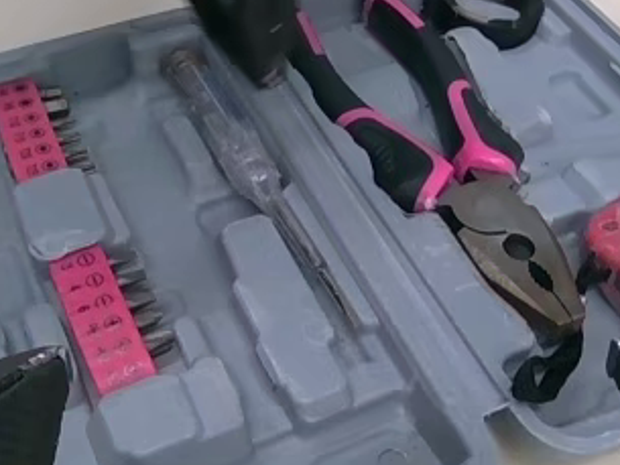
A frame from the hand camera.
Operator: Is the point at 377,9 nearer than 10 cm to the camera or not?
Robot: No.
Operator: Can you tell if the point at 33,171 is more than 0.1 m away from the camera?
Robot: Yes.
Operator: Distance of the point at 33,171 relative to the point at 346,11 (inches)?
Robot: 5.3 in.
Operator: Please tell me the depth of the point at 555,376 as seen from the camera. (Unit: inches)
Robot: 8.3 in.
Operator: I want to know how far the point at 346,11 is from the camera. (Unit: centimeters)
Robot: 31.3 cm.
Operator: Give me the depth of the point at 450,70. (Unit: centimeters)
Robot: 28.0 cm.
